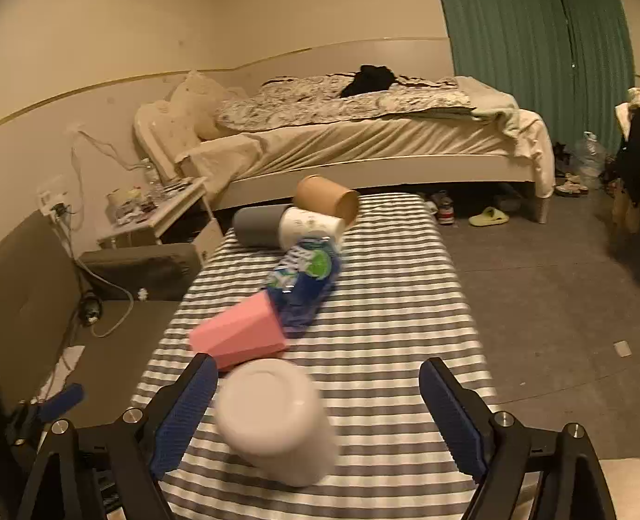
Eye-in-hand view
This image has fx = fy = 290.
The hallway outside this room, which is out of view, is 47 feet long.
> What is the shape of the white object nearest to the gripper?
It is roughly cylindrical, with a rounded top edge.
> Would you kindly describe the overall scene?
The photo shows a bedroom in which a surface with a checked covering holds several cup-like objects and a plastic bottle. Behind it stand a bed with rumpled bedding and a small bedside table, with green curtains hanging at the upper right. Two dark gripper fingers with blue pads are visible in the foreground.
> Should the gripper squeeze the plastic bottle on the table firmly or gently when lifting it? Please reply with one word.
Gently.
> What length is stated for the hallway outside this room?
The hallway is stated to be 47 feet long.
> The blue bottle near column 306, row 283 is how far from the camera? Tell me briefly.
Depth: 30.3 centimetres.
